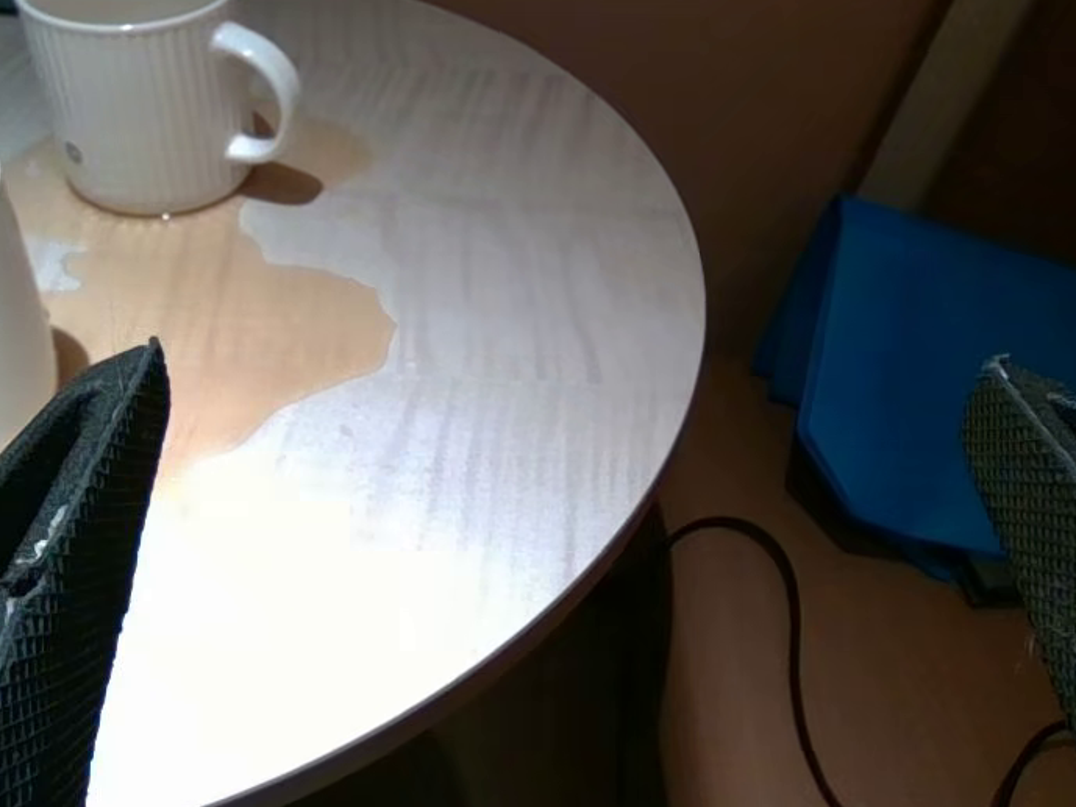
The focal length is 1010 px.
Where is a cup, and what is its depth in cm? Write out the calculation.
Pixel: (142, 49)
Edges: (50, 102), (264, 39)
Apparent size = sqrt((264 - 50)^2 + (102 - 39)^2) = 223 px
Actual size ≈ 9.7 cm
Depth = focal length * actual size / apparent size = 1010 * 9.7 / 223 = 43.9 cm
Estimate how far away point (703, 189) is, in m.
0.825
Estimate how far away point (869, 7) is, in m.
0.700
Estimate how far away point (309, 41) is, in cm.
59.4
